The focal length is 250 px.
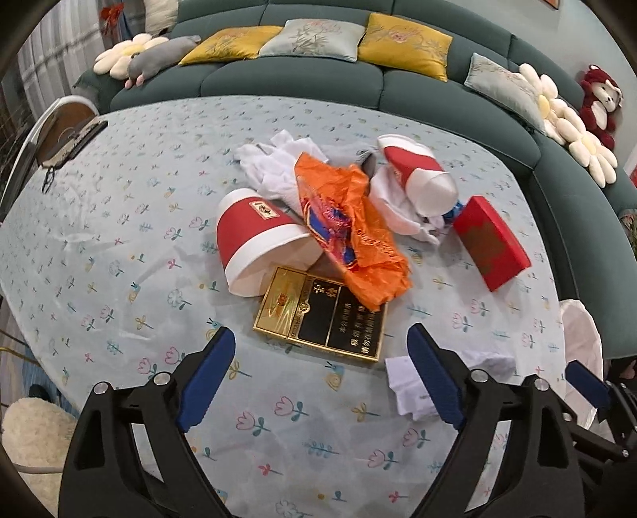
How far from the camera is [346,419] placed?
146 millimetres

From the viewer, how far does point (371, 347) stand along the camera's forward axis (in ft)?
0.543

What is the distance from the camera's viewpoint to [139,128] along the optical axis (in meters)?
0.364

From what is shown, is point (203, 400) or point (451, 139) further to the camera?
point (451, 139)

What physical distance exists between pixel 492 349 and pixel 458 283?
0.075 m

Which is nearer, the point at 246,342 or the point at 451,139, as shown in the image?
the point at 246,342

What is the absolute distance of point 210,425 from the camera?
13.4cm

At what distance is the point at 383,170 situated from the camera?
23.4 centimetres

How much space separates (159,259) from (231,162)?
156 mm

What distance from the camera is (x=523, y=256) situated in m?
0.169

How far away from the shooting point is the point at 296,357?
17.0 centimetres

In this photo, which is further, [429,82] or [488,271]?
[429,82]

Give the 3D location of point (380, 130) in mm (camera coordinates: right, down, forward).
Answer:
(102, -213, 359)

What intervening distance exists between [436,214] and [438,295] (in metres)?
0.080

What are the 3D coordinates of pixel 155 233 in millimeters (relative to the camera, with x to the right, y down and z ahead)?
(-176, -27, 220)

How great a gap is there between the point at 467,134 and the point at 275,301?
35.07 inches

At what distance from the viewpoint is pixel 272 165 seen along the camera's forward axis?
0.269m

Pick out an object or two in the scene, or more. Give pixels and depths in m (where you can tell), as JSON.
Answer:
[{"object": "gold-and-black flat box", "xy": [319, 315], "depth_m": 0.176}, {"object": "orange plastic bag", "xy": [350, 223], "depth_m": 0.204}, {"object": "dark green sofa", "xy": [303, 80], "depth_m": 0.689}, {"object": "fluffy cream stool", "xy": [32, 442]}, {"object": "red box", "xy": [490, 243], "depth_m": 0.197}, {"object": "flowered tablecloth", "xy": [100, 247]}]
